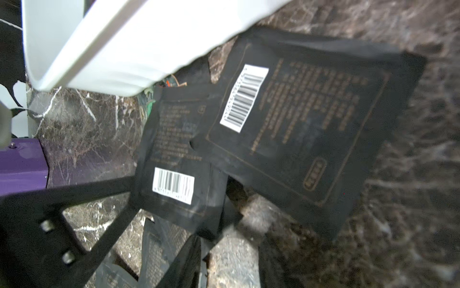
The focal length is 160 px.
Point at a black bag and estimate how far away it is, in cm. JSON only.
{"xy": [317, 94], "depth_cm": 7.8}
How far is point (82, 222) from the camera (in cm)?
23.1
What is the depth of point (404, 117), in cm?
6.6
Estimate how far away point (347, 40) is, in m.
0.075
